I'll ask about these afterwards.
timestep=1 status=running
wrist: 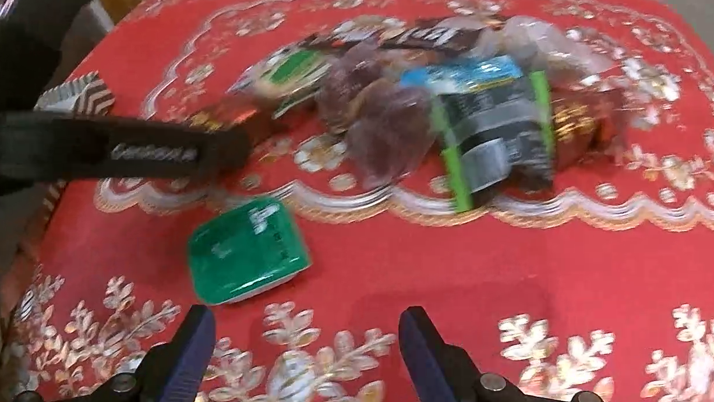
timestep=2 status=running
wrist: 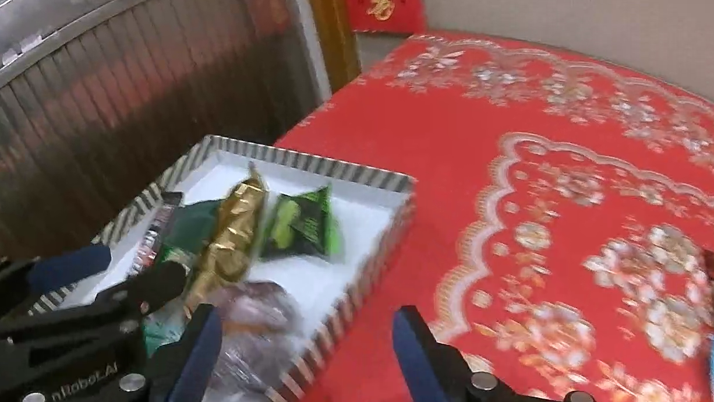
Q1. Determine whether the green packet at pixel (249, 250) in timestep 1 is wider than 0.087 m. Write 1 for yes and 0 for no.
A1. 0

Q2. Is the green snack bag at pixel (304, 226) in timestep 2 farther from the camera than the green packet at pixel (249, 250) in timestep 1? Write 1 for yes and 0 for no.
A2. 1

